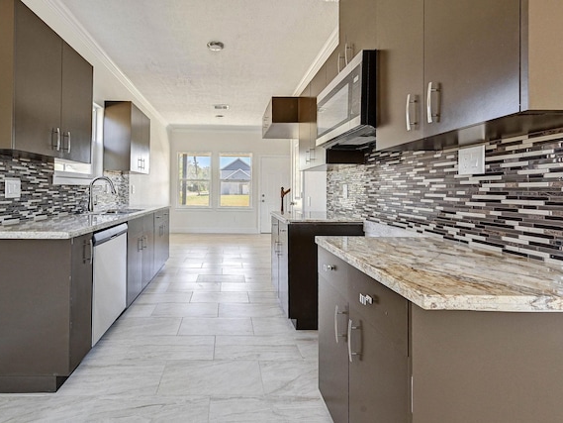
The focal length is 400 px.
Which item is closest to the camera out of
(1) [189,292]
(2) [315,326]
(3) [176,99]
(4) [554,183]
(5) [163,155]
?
(4) [554,183]

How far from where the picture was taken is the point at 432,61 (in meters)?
1.34

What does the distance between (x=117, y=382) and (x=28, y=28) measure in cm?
196

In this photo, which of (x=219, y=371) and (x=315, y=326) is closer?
(x=219, y=371)

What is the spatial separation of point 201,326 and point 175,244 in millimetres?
4852

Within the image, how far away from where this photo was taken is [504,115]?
1.02 m

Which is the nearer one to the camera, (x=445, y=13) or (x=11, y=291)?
(x=445, y=13)

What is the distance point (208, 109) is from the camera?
726cm

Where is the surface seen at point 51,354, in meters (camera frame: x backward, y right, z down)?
(-2.03, -1.19, 0.74)

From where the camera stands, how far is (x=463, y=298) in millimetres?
872

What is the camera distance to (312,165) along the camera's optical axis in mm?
3570

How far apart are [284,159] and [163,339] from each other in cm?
747

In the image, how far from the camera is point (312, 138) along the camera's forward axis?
11.8ft

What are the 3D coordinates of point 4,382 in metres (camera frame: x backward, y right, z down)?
(-2.00, -1.42, 0.87)

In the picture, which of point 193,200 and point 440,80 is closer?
point 440,80

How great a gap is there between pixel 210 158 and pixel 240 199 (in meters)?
1.24

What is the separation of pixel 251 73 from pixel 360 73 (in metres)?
3.40

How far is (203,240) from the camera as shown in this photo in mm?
8385

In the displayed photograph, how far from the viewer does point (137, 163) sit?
17.3ft

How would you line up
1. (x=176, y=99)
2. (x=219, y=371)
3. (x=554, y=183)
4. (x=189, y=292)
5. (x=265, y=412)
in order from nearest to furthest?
(x=554, y=183)
(x=265, y=412)
(x=219, y=371)
(x=189, y=292)
(x=176, y=99)

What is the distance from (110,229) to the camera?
276cm

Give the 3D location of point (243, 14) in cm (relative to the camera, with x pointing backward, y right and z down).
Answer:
(-337, -32, -167)

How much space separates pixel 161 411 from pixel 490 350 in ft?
5.08
